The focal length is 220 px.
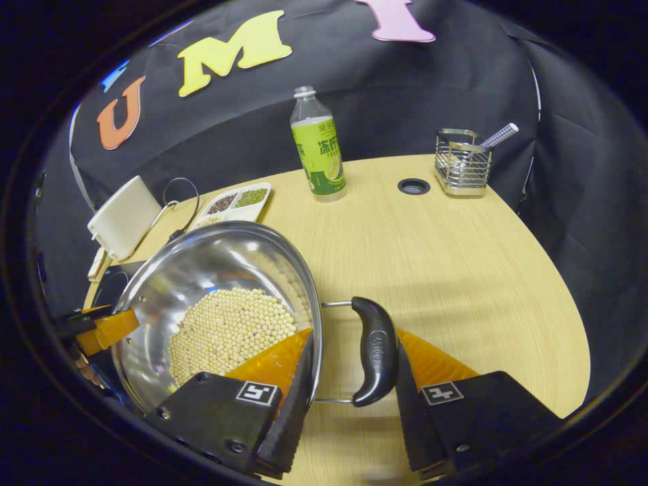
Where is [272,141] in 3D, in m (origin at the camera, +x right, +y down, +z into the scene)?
(-0.151, -0.319, 0.533)

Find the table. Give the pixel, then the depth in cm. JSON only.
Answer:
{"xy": [468, 262], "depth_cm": 19.9}

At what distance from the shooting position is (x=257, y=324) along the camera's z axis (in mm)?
195

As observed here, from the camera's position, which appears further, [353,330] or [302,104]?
[302,104]

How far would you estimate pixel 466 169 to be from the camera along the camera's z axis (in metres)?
0.252

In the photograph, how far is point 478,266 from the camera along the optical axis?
0.626 ft

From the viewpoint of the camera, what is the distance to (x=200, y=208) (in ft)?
1.542

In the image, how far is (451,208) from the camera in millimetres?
271

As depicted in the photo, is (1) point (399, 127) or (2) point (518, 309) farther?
(1) point (399, 127)

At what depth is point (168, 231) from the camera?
16.86 inches

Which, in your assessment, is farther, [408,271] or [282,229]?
[282,229]

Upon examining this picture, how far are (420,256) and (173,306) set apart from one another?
0.314m

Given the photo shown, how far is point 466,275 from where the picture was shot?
189mm

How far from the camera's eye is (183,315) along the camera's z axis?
0.222 m

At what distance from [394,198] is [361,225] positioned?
0.272ft

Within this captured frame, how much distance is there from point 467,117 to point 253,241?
0.654 meters

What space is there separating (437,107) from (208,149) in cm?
66.7

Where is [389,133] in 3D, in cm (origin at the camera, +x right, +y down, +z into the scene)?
(17.0, -34.1, 50.4)
